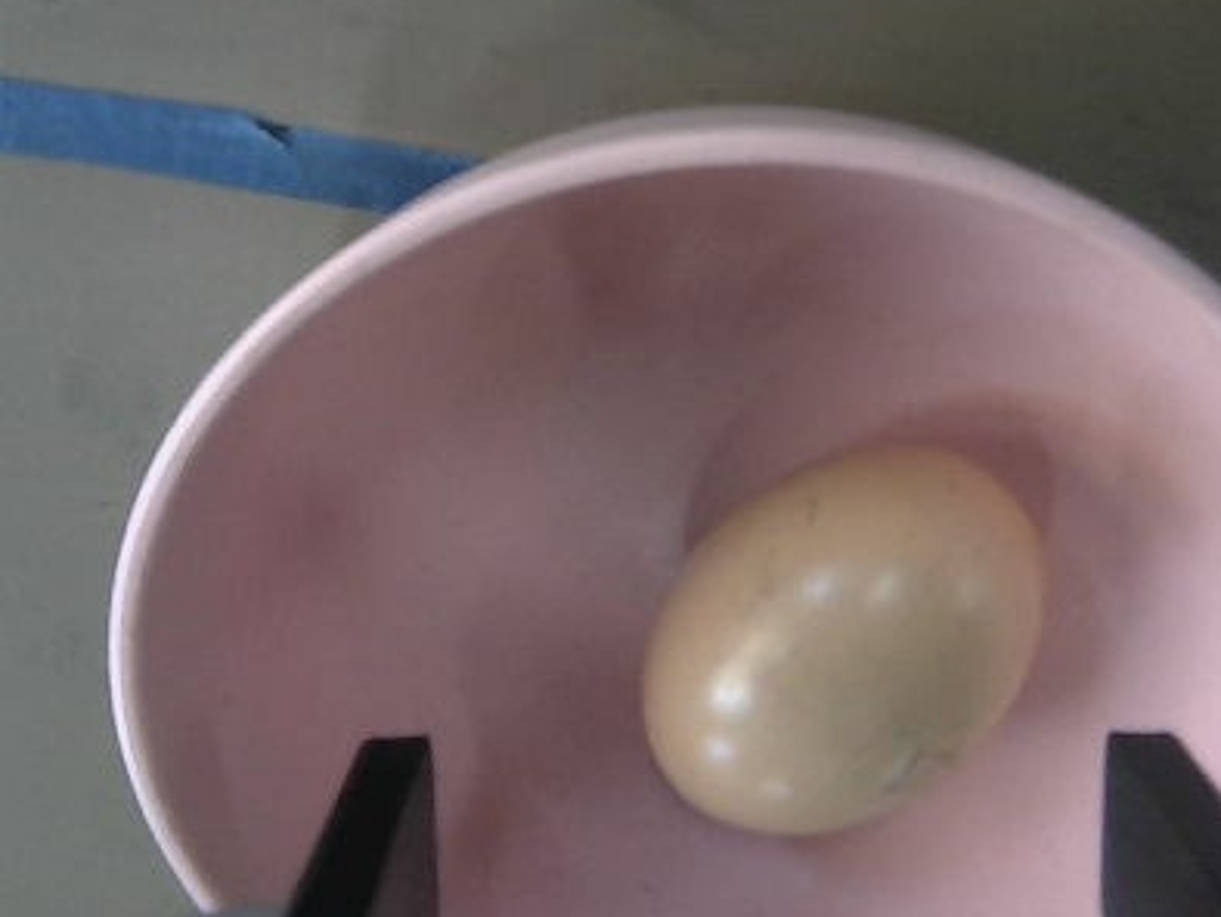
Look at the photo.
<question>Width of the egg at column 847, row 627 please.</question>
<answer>Roughly 5.7 centimeters.</answer>
